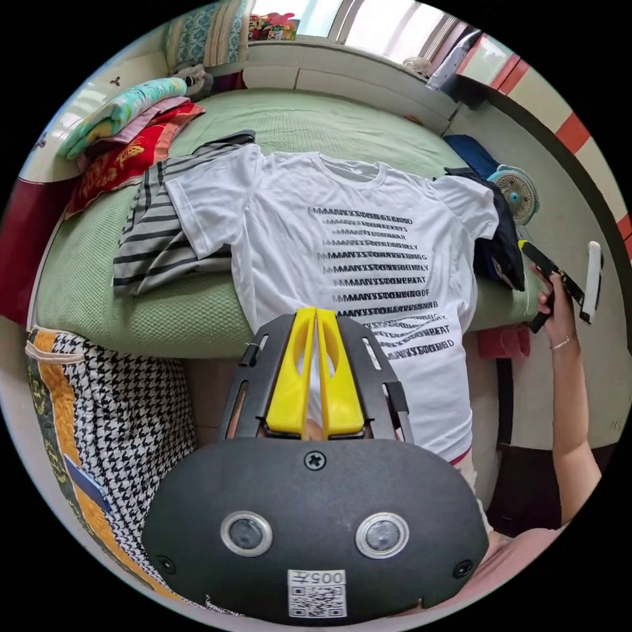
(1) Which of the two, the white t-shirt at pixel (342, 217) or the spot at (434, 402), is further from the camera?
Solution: white t-shirt at pixel (342, 217)
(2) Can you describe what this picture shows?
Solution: A fisheye view over a black and yellow gripper shows clothes laid out on a green-covered bed, with folded bedding and a small fan nearby and a person's arm holding another gripper on the right.
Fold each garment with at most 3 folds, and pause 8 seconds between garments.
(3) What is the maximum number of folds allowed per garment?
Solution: 3 folds
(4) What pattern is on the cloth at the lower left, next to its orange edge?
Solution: Black and white houndstooth check
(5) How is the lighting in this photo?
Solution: The room is well lit, with daylight coming through the windows at the top.
